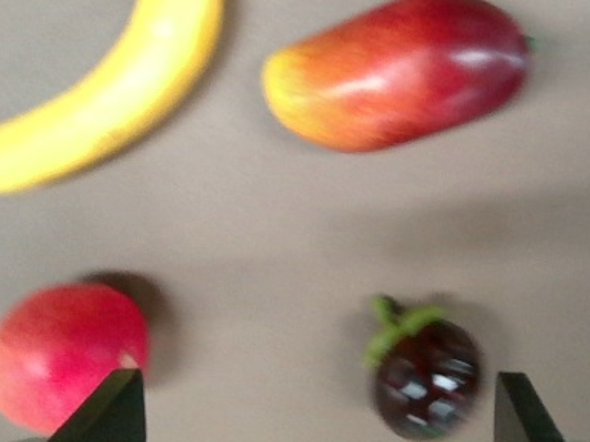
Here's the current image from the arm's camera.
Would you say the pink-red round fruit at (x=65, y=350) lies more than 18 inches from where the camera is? no
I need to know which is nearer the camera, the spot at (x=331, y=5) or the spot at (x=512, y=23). The spot at (x=512, y=23) is nearer.
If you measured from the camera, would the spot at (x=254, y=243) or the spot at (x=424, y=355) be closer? the spot at (x=424, y=355)
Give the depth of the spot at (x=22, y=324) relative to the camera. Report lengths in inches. It's about 12.3 inches away.
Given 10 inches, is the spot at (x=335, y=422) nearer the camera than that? no
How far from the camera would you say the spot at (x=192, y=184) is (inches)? It's 13.3 inches away.
